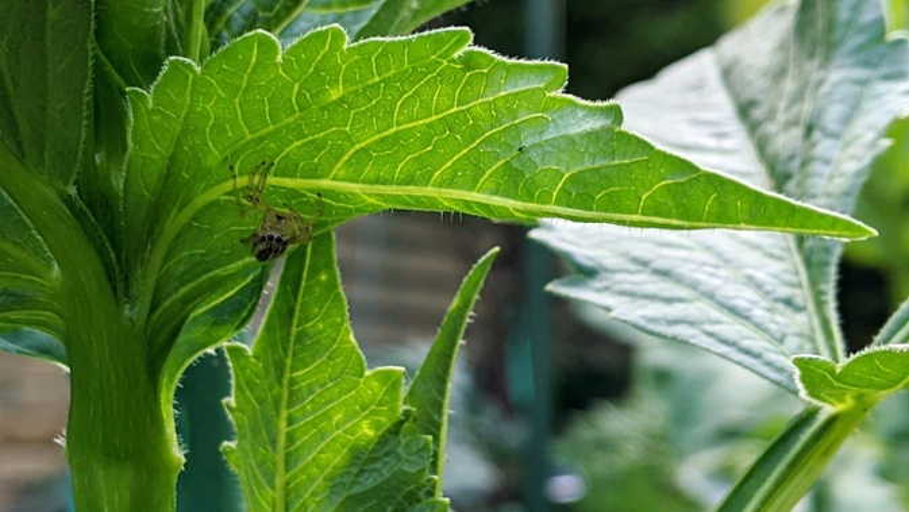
- how far the green serrated leaf at (386, 157) from the small leaf at (442, 365)
Give it in inches. Round it.
- Looks like 2 inches.
- Which is nearer to the camera, would you say: the spider at (272, 218) or the small leaf at (442, 365)?
- It's the spider.
- how long is the green serrated leaf at (386, 157) actually, not in the image
Give it in inches. Round it.
- It measures roughly 3 inches.
